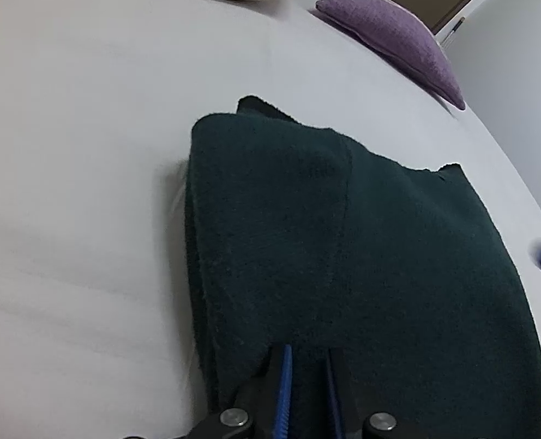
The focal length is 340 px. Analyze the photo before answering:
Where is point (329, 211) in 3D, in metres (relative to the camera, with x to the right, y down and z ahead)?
(0.026, -0.004, 0.150)

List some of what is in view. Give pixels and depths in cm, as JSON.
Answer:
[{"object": "purple cushion", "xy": [400, 35], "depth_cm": 63.1}, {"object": "dark green knitted garment", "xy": [356, 247], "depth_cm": 14.6}, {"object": "white bed sheet", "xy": [28, 164], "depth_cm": 12.5}]

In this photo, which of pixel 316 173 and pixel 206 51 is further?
pixel 206 51

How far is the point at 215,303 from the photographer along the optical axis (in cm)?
11.3

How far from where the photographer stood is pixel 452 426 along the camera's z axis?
0.117m

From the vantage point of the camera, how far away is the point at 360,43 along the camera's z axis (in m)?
0.659

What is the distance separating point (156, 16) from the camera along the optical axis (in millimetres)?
276

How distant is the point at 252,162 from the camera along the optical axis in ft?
0.499

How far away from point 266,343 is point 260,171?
0.252ft

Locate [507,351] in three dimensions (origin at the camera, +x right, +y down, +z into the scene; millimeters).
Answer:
(131, 69, 141)

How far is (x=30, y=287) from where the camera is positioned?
9.7cm

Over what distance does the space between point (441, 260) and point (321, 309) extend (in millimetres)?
80

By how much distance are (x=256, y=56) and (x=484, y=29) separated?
2644 mm

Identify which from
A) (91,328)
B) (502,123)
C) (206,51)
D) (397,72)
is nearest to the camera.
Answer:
(91,328)

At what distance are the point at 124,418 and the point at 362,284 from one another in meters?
0.108

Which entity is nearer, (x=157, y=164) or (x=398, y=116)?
(x=157, y=164)

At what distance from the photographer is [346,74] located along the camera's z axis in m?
0.427

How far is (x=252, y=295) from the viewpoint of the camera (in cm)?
11.9
